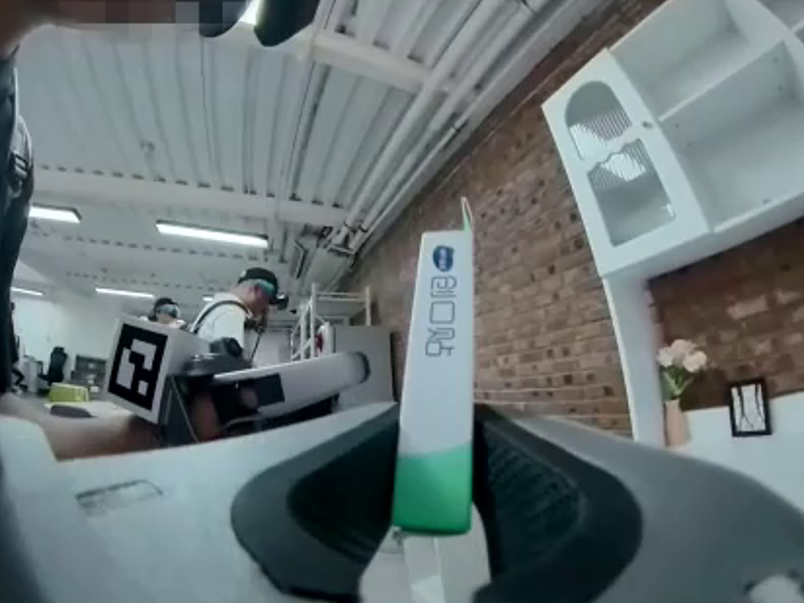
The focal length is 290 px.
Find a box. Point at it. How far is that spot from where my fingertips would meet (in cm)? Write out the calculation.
Where the fingertips would meet: pixel (424, 398), depth ≈ 10.7 cm
Box: pixel (438, 383), depth ≈ 10.0 cm
Ahead = object depth − fingertip depth = 10.0 − 10.7 = -0.7 cm
Right of the fingertips ≈ 0.5 cm
Down from the fingertips ≈ -0.9 cm
Total distance = √(ahead² + right² + down²) = √((-0.7)² + 0.5² + (-0.9)²) = 1.2 cm
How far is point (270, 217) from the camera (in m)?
2.87
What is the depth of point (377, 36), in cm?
157.4
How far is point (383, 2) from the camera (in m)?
1.37
